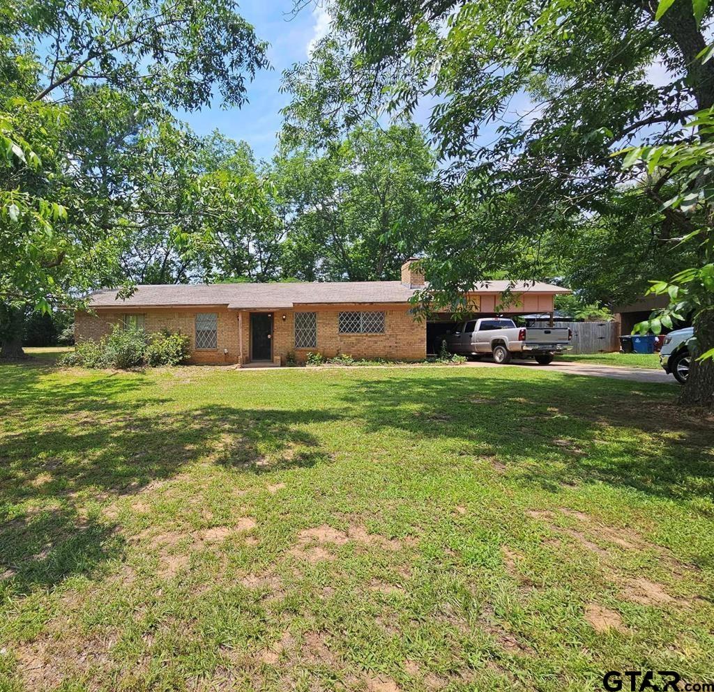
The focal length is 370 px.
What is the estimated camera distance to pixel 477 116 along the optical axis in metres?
5.57

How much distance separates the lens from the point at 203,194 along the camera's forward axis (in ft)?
16.5

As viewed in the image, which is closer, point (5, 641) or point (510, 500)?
point (5, 641)

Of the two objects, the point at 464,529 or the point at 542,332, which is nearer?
the point at 464,529

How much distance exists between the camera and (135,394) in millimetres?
8648

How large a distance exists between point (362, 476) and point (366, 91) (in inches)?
252

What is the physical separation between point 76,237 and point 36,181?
134 cm

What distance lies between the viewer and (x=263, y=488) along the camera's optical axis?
3.67 meters

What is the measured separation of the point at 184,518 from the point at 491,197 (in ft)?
19.2

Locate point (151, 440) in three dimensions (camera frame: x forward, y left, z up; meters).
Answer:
(5.19, 2.88, -1.32)

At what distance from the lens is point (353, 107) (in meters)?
6.61

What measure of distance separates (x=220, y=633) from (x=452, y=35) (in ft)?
22.2

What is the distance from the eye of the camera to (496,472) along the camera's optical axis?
3.99 meters

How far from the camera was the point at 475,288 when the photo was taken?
20.7 feet

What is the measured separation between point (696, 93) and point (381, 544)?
7643 millimetres

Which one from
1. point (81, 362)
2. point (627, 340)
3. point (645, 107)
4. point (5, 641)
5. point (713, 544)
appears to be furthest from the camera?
point (627, 340)

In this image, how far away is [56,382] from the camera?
1034 cm

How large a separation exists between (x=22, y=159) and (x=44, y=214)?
2.95 feet

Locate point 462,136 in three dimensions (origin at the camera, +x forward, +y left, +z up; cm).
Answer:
(571, -163, 324)

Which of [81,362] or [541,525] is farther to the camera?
[81,362]

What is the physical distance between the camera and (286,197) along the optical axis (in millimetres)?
28562

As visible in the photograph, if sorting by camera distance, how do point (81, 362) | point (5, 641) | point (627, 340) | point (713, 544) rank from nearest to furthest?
point (5, 641) < point (713, 544) < point (81, 362) < point (627, 340)

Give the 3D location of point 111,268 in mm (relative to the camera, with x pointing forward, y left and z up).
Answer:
(11758, 7784, 2458)
